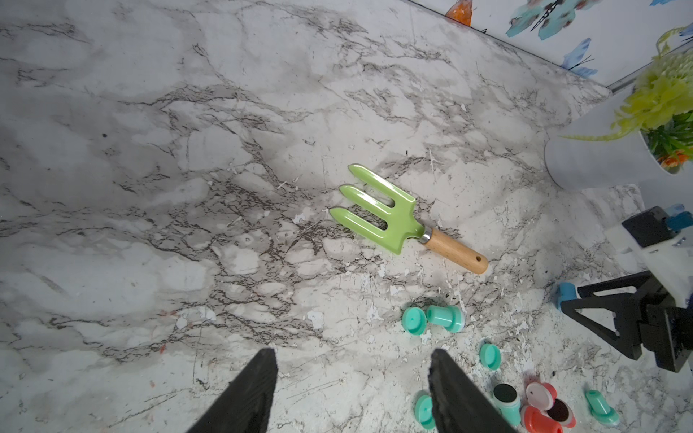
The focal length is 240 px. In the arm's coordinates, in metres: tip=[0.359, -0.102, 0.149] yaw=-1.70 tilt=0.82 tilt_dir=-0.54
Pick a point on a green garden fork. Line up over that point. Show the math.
Green garden fork: pixel (402, 229)
Spot straight below the gripper: (290, 320)
Gap right in the picture: about 0.119 m
Gap up in the picture: about 0.086 m
Picture right, in the arm's axes = (cos(yaw), sin(yaw)) = (cos(-1.70), sin(-1.70)) = (-0.129, -0.992)
Picture up, in the arm's axes = (-sin(yaw), cos(yaw)) = (0.992, -0.129)
Move = gap right * picture right + gap up * picture up = 0.119 * (-0.129, -0.992) + 0.086 * (0.992, -0.129) = (0.070, -0.129) m
Goal = tip + move = (0.359, -0.102) + (0.070, -0.129) = (0.429, -0.231) m
Length of the move = sqrt(0.070^2 + (-0.129)^2) = 0.147 m
Lined up before the move (within 0.02 m)? 0.147 >= 0.02, so no
